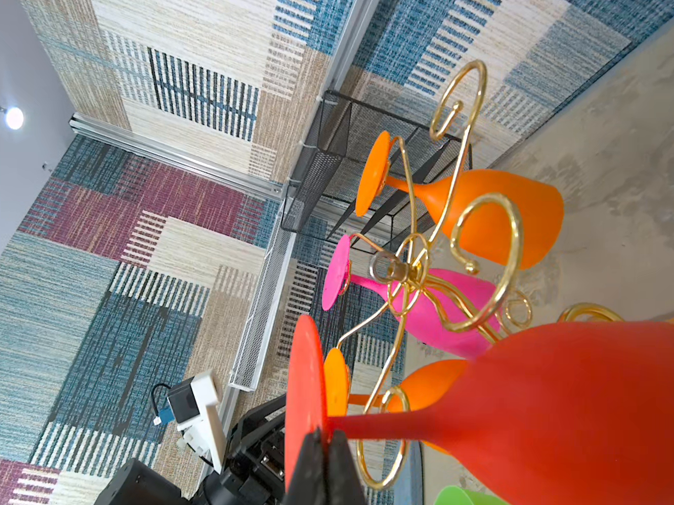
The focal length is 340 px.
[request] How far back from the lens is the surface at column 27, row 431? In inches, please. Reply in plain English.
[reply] The surface at column 27, row 431 sits 24.6 in from the camera.
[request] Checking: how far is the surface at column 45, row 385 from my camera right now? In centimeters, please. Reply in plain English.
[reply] From the lens, the surface at column 45, row 385 is about 65.7 cm away.
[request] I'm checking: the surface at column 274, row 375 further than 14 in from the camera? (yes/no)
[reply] yes
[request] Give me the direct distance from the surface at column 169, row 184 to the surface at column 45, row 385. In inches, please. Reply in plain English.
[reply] Measured in 3D, the distance from the surface at column 169, row 184 to the surface at column 45, row 385 is 19.5 in.
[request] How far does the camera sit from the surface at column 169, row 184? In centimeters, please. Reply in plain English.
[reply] In camera coordinates, the surface at column 169, row 184 has a depth of 89.4 cm.
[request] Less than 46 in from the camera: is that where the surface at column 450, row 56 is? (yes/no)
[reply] yes
